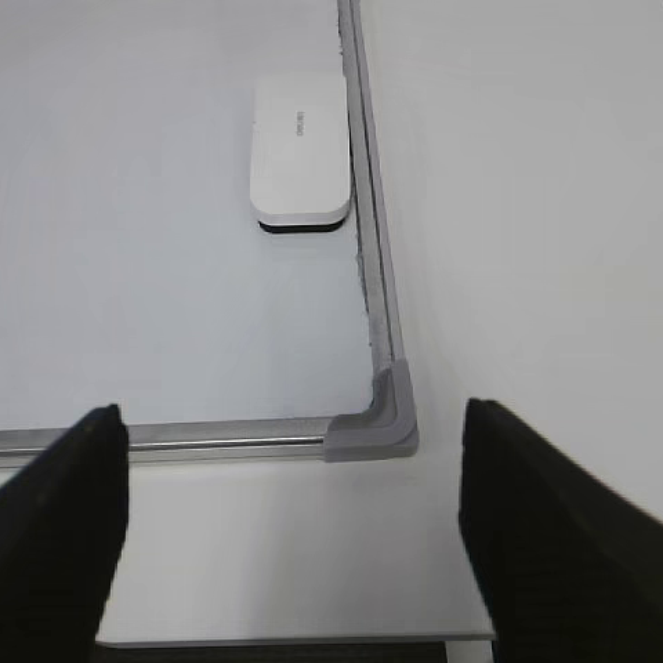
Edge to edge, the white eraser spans 63 mm.
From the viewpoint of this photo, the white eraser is 425 mm away.
